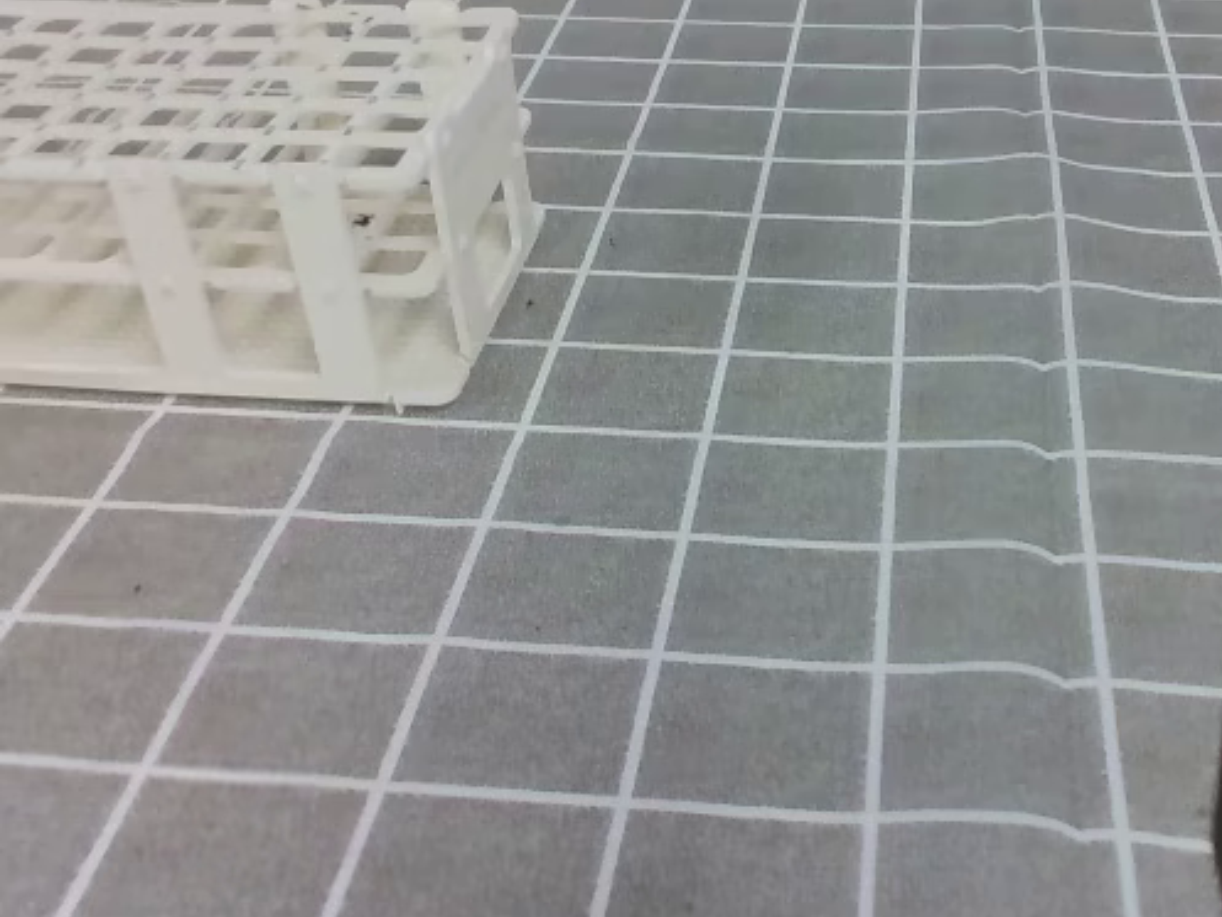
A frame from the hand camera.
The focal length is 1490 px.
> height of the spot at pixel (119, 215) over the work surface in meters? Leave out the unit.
0.053
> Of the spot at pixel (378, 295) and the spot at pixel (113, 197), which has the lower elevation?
spot at pixel (378, 295)
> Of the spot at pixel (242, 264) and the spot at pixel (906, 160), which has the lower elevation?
spot at pixel (906, 160)
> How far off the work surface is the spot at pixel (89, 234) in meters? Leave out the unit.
0.043
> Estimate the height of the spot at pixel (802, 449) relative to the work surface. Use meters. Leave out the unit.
0.000
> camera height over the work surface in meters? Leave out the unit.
0.221
